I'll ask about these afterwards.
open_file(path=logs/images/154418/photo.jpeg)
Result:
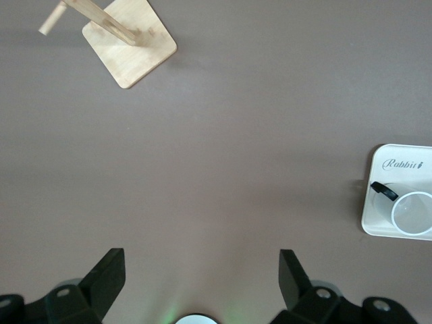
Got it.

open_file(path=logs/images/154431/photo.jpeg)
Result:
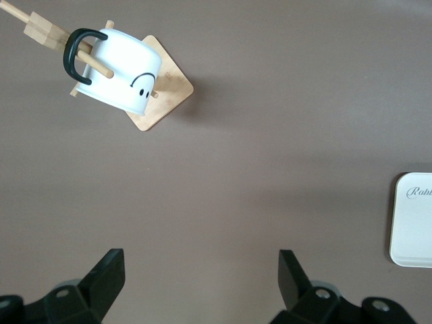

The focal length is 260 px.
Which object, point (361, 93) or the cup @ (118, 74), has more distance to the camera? point (361, 93)
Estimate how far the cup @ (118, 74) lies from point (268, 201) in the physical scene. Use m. 0.438
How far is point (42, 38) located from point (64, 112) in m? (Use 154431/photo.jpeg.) 0.404
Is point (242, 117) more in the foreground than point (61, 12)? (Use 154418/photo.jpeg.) no
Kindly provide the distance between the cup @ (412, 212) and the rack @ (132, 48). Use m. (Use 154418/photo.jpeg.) 0.728
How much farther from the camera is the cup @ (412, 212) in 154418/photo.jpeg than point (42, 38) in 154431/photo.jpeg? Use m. 0.306
